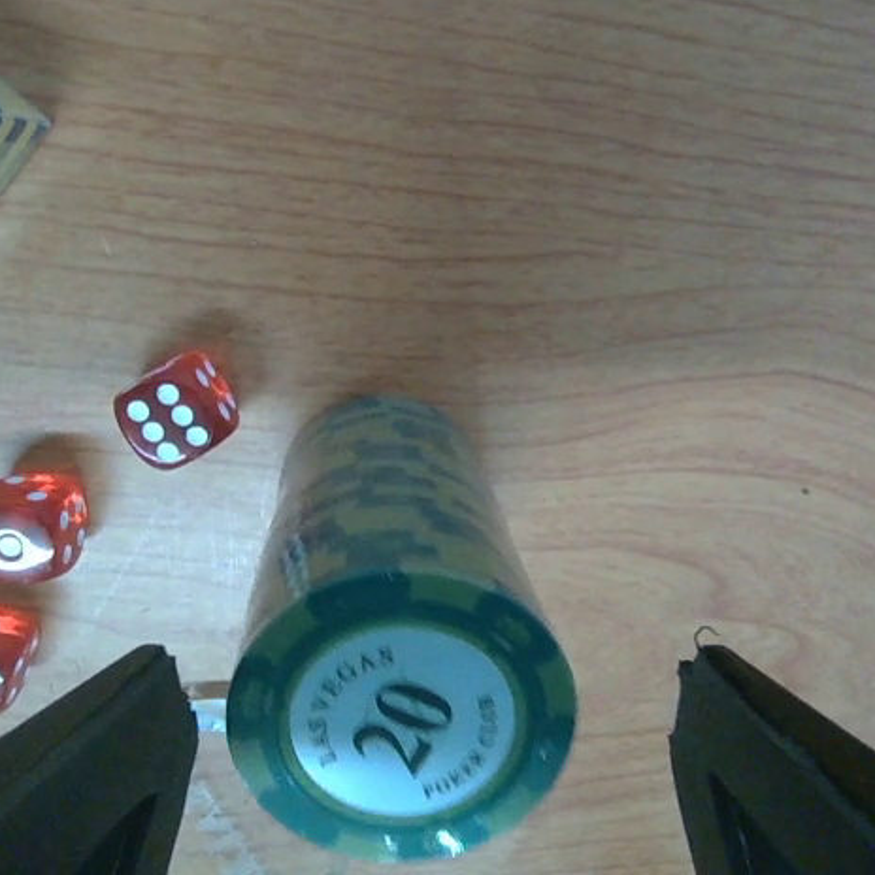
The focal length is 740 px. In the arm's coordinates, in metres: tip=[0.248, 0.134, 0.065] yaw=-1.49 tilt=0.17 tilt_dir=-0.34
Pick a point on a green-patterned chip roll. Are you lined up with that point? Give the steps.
Green-patterned chip roll: at (404, 709)
Spot straight below the gripper: (431, 683)
Error right in the picture ≈ -0.004 m
Error up in the picture ≈ 0.005 m, after correcting for the viewing angle (in raw pixels, the point is below the landing spot)
Picture right, in the arm's axes = (cos(yaw), sin(yaw)) = (cos(-1.49), sin(-1.49)) = (0.081, -0.997)
Picture up, in the arm's axes = (-sin(yaw), cos(yaw)) = (0.997, 0.081)
Move = error right × picture right + error up × picture up = -0.004 × (0.081, -0.997) + 0.005 × (0.997, 0.081) = (0.005, 0.004) m
Target = tip + move = (0.248, 0.134) + (0.005, 0.004) = (0.253, 0.138) m
Length of the move = √(0.005² + 0.004²) = 0.006 m
Lined up (within 0.02 m)? 0.006 < 0.02, so yes
